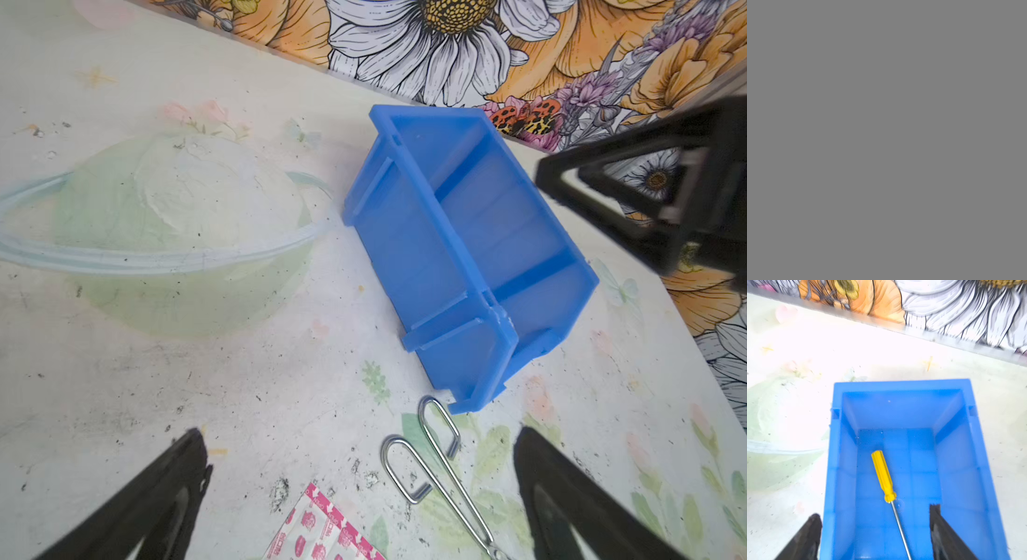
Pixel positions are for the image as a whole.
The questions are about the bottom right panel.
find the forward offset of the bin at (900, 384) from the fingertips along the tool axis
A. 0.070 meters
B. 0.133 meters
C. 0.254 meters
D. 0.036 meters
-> B
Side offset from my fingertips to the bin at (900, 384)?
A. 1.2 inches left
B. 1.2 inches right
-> B
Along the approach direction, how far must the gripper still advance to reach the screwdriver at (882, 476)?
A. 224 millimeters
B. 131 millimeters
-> B
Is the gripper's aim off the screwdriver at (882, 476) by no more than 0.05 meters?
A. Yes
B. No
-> B
